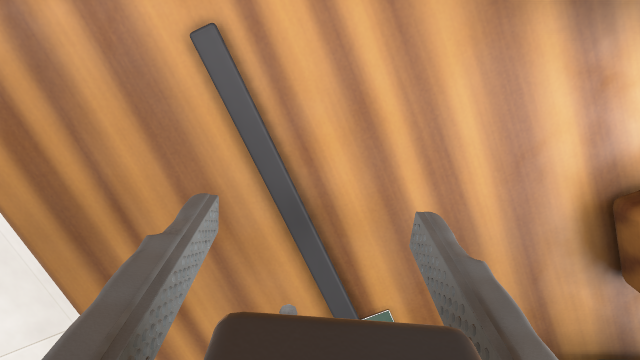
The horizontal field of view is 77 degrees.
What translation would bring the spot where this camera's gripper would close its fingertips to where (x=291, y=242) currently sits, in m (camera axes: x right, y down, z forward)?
(-0.015, 0.019, 0.066)

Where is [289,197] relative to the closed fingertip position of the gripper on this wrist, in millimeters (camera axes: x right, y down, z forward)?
(-15, -8, 50)

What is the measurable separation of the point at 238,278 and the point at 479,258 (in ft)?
0.476

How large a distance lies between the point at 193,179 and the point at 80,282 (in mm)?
100

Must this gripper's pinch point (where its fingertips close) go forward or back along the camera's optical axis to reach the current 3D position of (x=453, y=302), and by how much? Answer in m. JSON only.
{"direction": "back", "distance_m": 0.051}

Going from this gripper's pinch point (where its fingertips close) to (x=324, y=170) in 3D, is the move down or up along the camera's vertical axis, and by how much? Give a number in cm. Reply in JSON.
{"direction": "up", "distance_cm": 2.2}

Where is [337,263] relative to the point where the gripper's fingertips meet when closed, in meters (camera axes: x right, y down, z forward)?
(0.012, 0.033, 0.071)

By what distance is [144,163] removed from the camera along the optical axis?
0.217 meters

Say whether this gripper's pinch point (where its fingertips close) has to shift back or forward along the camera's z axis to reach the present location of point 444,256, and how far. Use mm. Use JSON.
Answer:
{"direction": "back", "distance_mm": 36}

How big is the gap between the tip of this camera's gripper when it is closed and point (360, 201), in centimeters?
6.3

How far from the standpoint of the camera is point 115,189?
22.2 cm

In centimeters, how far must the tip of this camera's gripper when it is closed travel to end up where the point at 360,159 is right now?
6.2

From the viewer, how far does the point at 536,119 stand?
0.692ft

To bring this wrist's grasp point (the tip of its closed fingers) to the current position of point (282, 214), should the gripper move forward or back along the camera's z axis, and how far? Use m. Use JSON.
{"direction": "forward", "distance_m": 0.054}

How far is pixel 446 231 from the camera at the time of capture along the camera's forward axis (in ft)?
0.490

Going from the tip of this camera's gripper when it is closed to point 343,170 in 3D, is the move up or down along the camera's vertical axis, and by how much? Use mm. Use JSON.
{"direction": "up", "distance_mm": 22}

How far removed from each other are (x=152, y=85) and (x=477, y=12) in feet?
0.540

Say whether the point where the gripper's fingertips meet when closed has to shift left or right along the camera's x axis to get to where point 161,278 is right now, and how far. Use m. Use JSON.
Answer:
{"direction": "left", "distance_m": 0.041}

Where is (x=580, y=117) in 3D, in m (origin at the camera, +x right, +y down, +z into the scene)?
(0.137, -0.033, 0.211)

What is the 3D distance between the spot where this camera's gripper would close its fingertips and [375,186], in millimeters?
65
